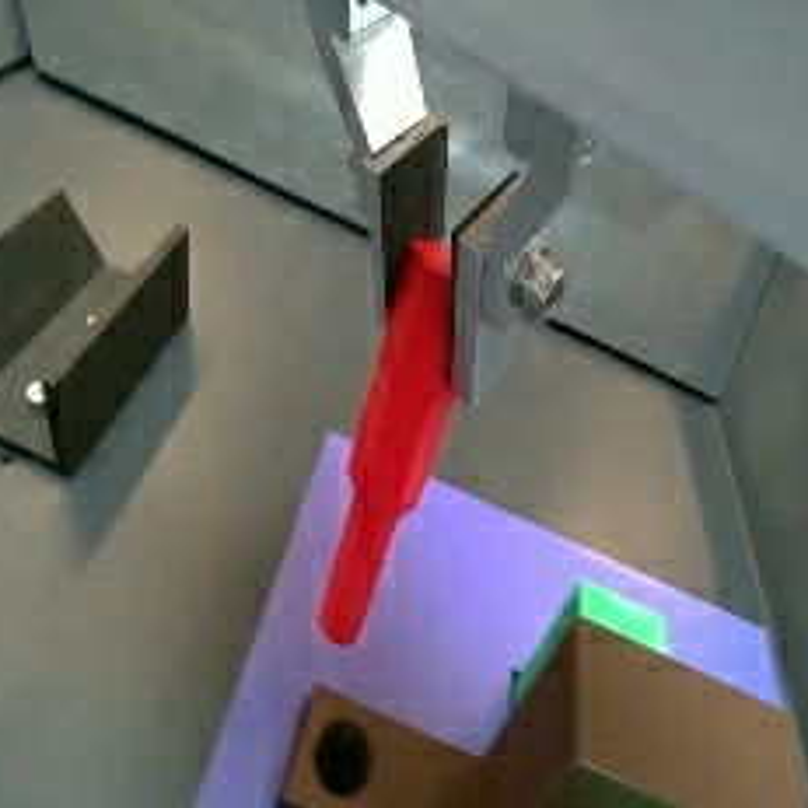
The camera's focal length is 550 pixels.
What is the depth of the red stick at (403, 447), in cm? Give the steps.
Real size ≈ 2.1 cm
Opposite edges: (360, 435), (430, 455)
Size in pixels = sqrt((430 - 360)^2 + (455 - 435)^2) = 73 px
Depth = focal length * real size / size in pixels = 550 * 2.1 / 73 = 15.8 cm
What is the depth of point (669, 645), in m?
0.250
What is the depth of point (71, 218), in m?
0.332
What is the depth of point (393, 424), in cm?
15.2
